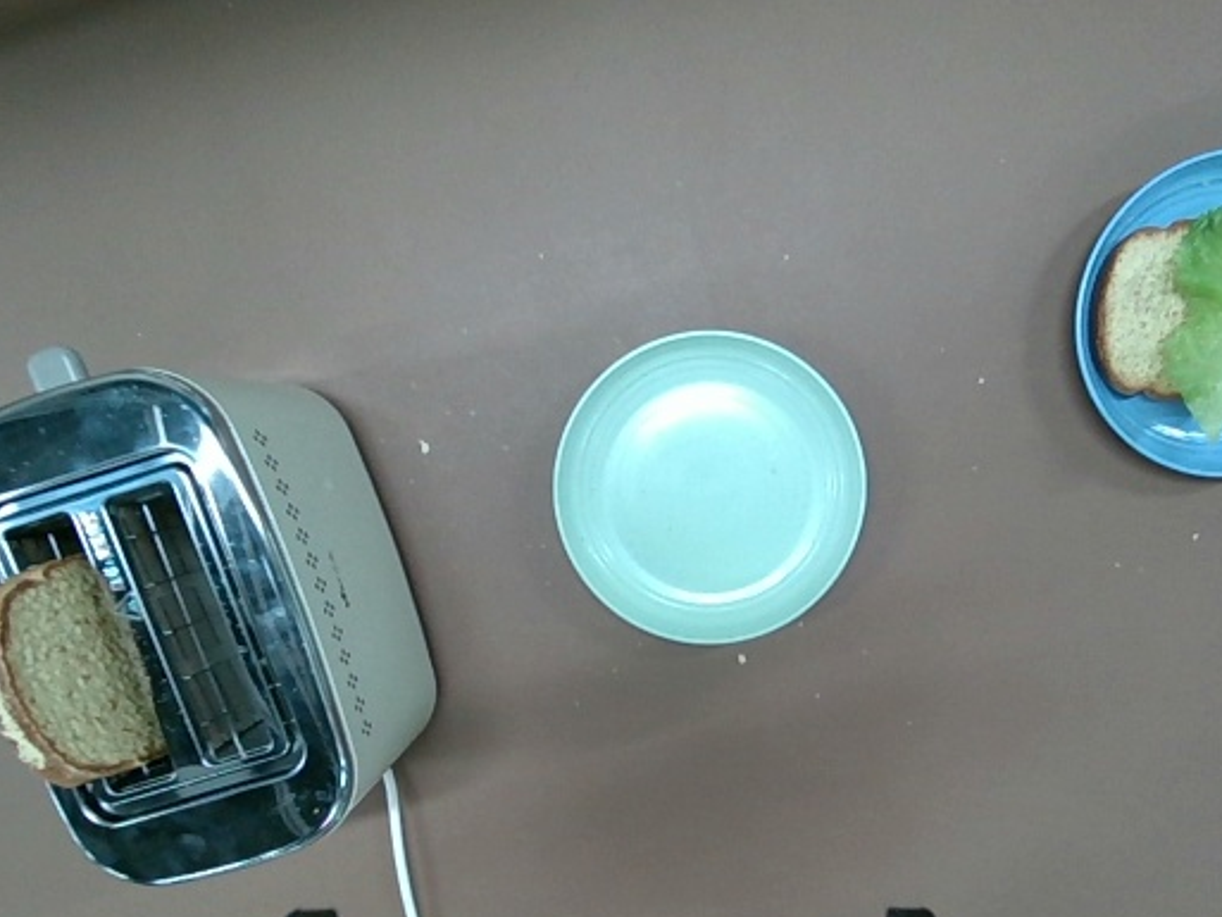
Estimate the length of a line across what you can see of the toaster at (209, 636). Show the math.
Actual span ≈ 24.5 cm
Endpoints: (98, 377), (299, 846)
Apparent span = √((299 - 98)² + (846 - 377)²) = 510 px
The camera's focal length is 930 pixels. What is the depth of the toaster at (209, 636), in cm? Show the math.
Distance from the camera = focal length · actual span / apparent span = 930 · 24.5 / 510 = 44.7 cm
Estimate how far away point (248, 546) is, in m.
0.436
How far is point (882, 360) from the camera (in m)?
0.596
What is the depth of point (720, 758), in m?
0.640
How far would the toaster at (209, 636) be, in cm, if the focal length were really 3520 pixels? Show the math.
Distance from the camera = focal length · actual span / apparent span = 3520 · 24.5 / 510 = 169.1 cm
